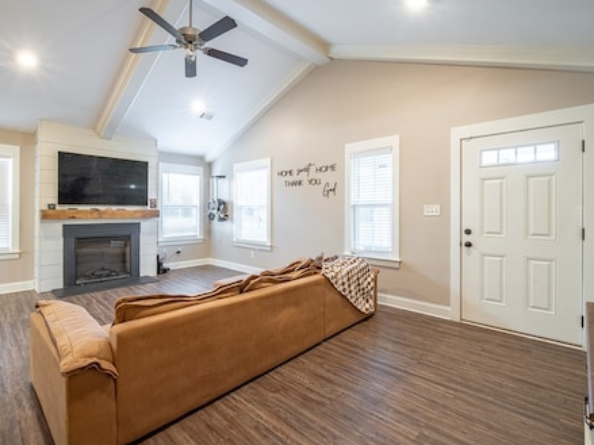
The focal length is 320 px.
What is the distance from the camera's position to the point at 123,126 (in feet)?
16.5

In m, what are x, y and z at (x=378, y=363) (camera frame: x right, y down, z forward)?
(0.64, 1.17, 2.87)

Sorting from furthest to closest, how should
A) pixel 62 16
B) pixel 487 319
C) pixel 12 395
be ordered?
pixel 487 319
pixel 62 16
pixel 12 395

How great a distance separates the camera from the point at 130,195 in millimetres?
5392

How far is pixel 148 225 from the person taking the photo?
5708 mm

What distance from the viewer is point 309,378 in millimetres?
2539

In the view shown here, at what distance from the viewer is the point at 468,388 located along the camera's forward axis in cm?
257

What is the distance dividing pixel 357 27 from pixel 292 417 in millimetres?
3932

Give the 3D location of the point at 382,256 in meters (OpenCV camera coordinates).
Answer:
(1.08, 0.44, 4.55)

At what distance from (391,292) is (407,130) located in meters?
2.11

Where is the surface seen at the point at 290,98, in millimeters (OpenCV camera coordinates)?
(-174, -2163, 5469)

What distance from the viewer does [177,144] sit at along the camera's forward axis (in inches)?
241

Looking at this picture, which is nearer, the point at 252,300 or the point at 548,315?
the point at 252,300

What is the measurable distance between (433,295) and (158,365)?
11.1ft

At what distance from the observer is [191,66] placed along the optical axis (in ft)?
9.86

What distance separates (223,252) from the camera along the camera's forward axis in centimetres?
684

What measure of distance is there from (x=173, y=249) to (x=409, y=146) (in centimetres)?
486

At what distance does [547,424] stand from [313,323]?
1.59 metres

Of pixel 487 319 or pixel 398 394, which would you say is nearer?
pixel 398 394

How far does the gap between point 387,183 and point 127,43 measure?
12.4 ft

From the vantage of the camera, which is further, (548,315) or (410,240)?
(410,240)

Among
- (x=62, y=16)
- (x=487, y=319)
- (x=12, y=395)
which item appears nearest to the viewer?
(x=12, y=395)

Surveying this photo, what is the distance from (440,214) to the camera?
4.11 meters
